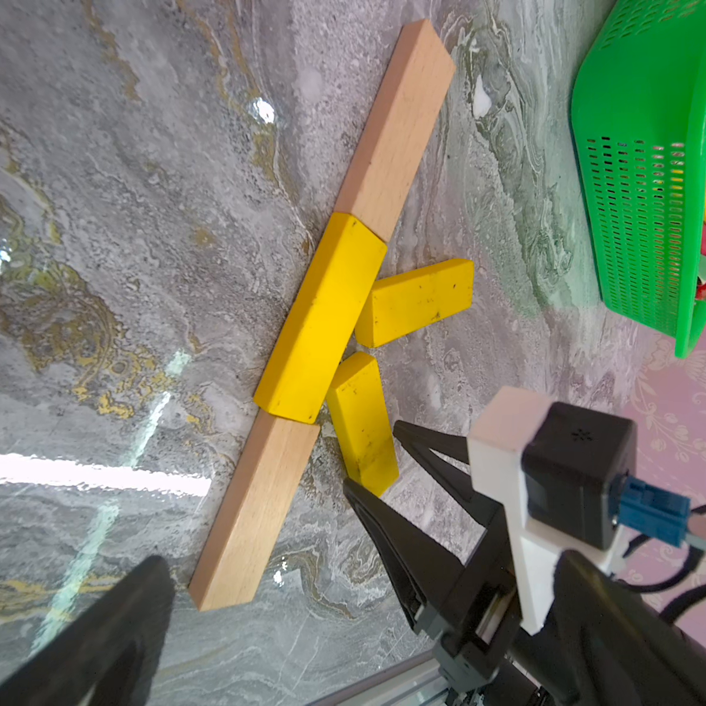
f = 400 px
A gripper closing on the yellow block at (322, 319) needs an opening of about 32 mm.
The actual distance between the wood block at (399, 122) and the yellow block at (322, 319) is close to 91 mm.
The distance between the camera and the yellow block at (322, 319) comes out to 181 mm.
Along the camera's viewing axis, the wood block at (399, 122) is 181 mm out.
